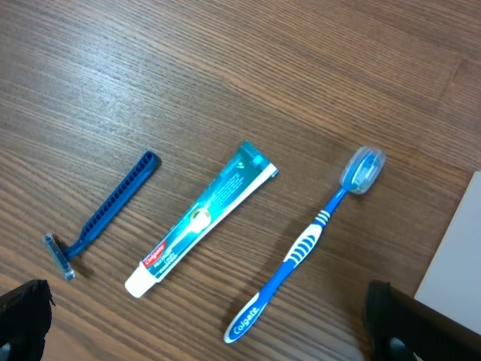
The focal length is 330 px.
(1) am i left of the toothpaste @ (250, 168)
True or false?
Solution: True
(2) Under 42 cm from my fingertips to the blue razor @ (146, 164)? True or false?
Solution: True
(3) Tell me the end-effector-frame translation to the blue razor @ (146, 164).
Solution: Left by 4.8 cm, then down by 2.8 cm, then forward by 16.2 cm
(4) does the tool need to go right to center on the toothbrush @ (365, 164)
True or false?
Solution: True
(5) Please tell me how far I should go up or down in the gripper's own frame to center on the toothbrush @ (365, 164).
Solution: Down by 2.2 cm
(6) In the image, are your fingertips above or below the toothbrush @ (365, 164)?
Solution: Below
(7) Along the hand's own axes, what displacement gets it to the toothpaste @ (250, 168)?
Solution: Right by 3.2 cm, then down by 2.9 cm, then forward by 15.8 cm
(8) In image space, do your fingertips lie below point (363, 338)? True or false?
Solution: False
